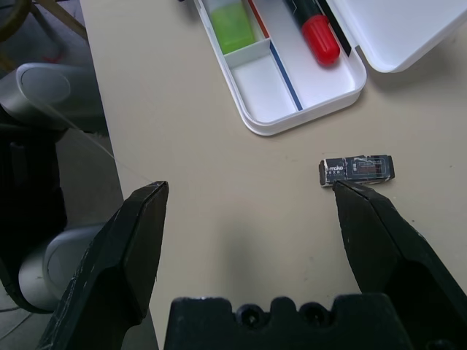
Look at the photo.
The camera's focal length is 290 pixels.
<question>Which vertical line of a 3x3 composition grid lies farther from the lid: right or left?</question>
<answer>left</answer>
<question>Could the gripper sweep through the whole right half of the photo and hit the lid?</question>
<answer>yes</answer>
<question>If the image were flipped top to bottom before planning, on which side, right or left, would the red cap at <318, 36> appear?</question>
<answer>right</answer>
